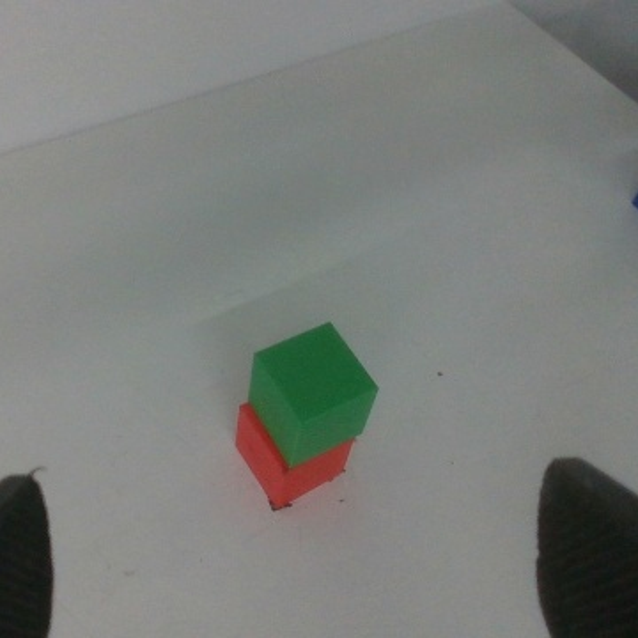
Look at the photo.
Measure the width of the green cube from the image. (Unit: meters) 0.06
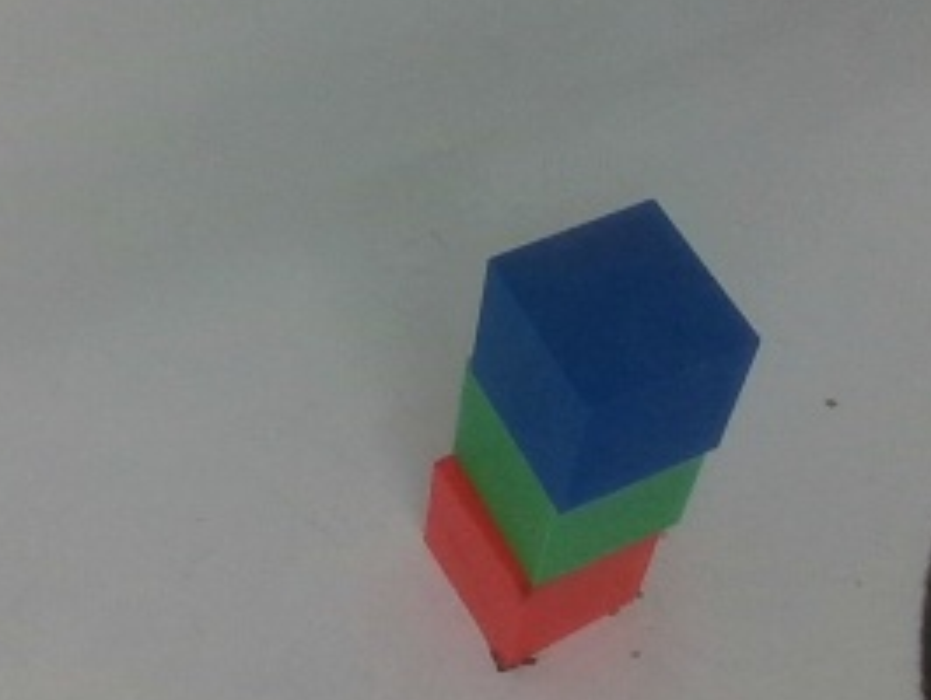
Measure the width of the small matte blue cube @ (x=614, y=358) from the image. (Unit: meters) 0.07
